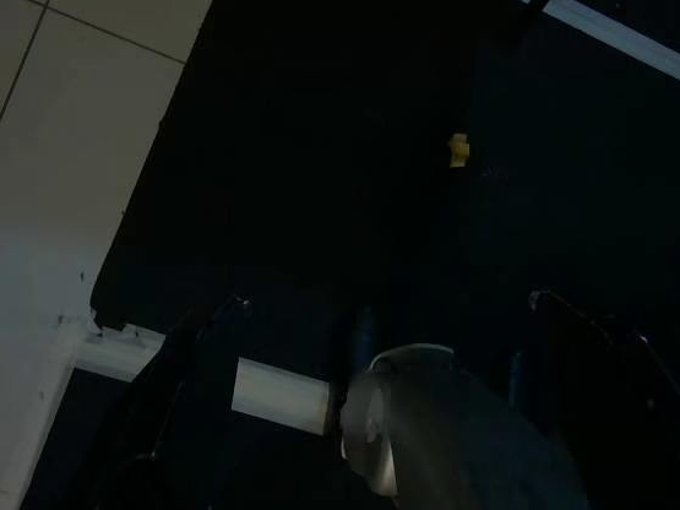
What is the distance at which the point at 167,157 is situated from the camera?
2.171 ft

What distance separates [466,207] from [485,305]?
0.472 feet

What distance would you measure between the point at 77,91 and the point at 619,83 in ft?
2.513

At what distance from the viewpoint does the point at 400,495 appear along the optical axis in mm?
238

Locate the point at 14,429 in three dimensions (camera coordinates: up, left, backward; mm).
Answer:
(-217, 405, -640)

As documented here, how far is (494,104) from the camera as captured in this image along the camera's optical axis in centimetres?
70.8

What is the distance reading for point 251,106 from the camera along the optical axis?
67.3 centimetres

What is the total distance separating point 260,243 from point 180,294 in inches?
4.84

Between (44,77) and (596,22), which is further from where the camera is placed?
(596,22)

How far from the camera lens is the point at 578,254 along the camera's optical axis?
73.3 cm

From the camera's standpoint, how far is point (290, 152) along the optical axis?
26.71 inches

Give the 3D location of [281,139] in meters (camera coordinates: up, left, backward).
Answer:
(0.157, 0.078, -0.677)

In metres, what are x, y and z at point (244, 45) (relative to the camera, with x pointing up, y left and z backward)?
(0.281, 0.127, -0.671)

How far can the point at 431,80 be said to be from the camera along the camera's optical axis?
2.283ft

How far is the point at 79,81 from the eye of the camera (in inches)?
25.55

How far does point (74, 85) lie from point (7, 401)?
1.333 ft

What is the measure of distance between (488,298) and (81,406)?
56.1 centimetres

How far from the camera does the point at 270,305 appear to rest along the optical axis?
677 mm

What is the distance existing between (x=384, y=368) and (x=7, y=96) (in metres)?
0.600
